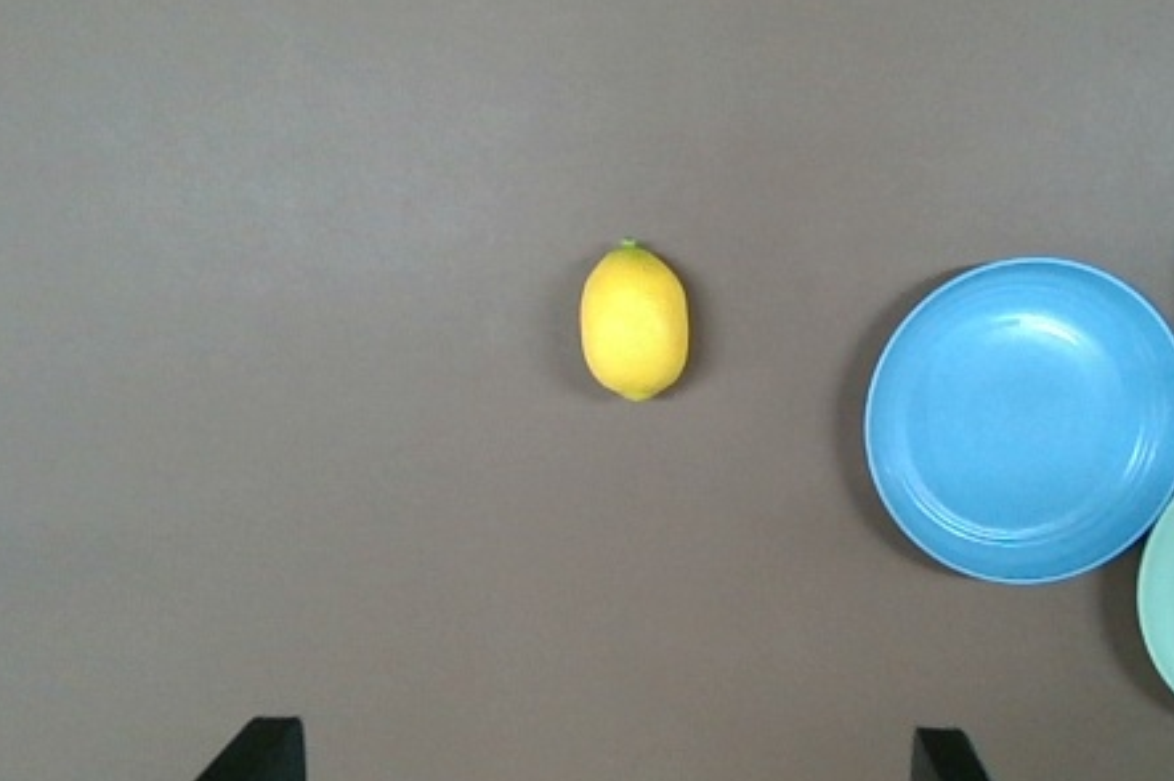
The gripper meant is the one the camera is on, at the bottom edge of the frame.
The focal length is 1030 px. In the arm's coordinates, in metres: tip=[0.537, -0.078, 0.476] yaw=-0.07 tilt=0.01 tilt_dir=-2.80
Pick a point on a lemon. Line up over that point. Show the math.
Lemon: pixel (633, 312)
Going straight down, the gripper lands at: (668, 416)
Error right in the image ≈ -0.017 m
Error up in the image ≈ 0.066 m
Image right, in the arm's axes = (cos(yaw), sin(yaw)) = (cos(-0.07), sin(-0.07)) = (0.998, -0.070)
Image up, in the arm's axes = (-sin(yaw), cos(yaw)) = (0.070, 0.998)
Move = error right × image right + error up × image up = -0.017 × (0.998, -0.070) + 0.066 × (0.070, 0.998) = (-0.012, 0.067) m
Target = tip + move = (0.537, -0.078) + (-0.012, 0.067) = (0.525, -0.011) m
Distance to move = √((-0.012)² + 0.067²) = 0.068 m
Lined up before moving (within 0.02 m)? 0.068 ≥ 0.02, so no
